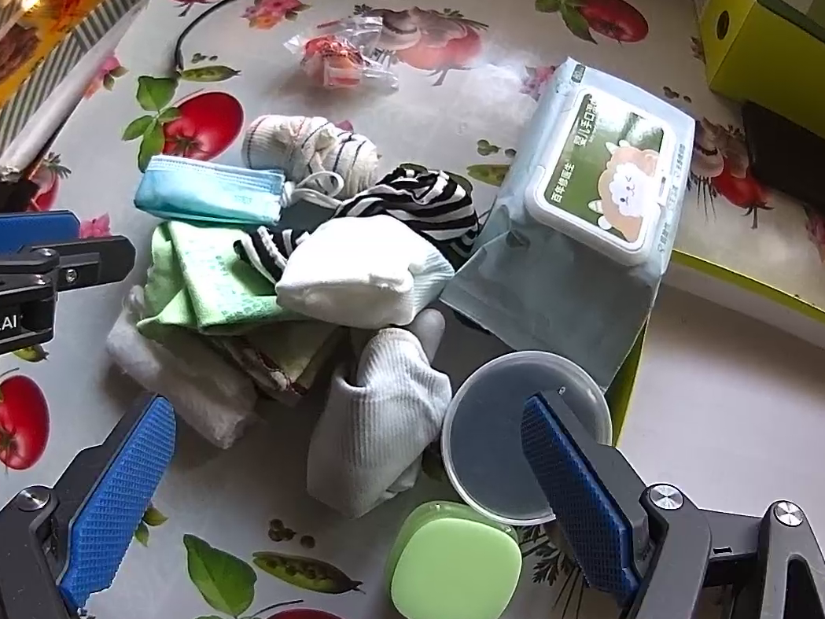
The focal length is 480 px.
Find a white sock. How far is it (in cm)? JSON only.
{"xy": [365, 270], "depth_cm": 19.0}
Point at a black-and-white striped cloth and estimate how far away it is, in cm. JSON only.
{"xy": [417, 196], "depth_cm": 24.1}
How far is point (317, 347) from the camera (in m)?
0.225
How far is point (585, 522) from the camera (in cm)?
7.3
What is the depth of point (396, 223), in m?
0.230
